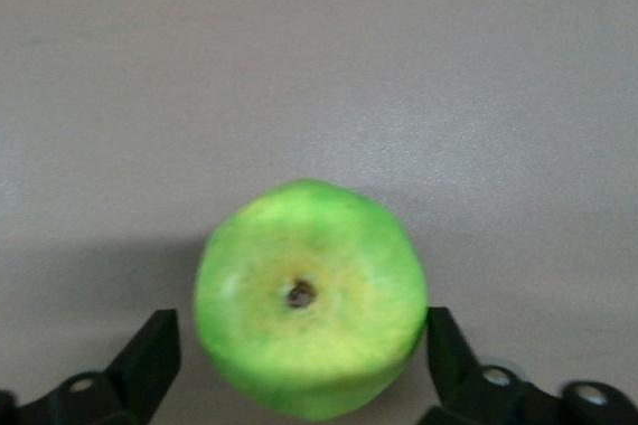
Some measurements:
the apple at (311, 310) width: 2.7 inches.
